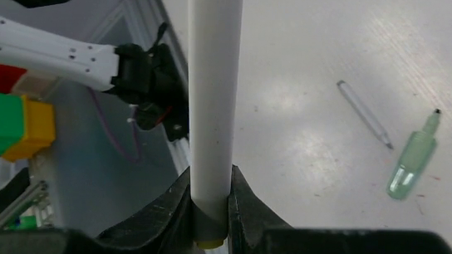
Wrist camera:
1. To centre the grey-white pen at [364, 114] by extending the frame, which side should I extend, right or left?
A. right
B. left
A
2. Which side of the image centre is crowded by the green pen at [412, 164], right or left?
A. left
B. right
B
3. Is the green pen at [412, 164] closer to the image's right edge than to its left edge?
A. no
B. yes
B
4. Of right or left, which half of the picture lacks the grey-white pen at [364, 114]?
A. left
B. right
A
